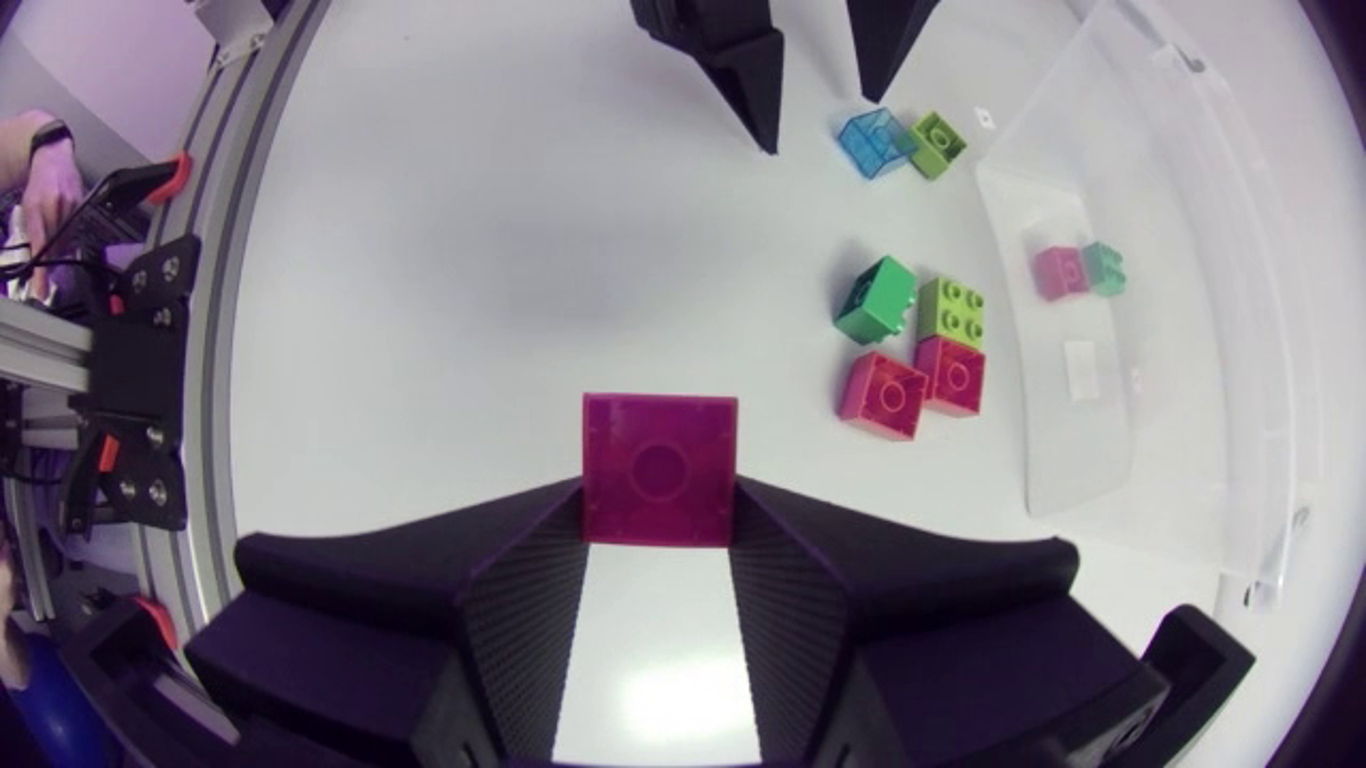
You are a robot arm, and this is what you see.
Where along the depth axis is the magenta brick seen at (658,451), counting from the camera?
About 3.8 in.
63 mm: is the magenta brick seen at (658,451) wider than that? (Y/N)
N.
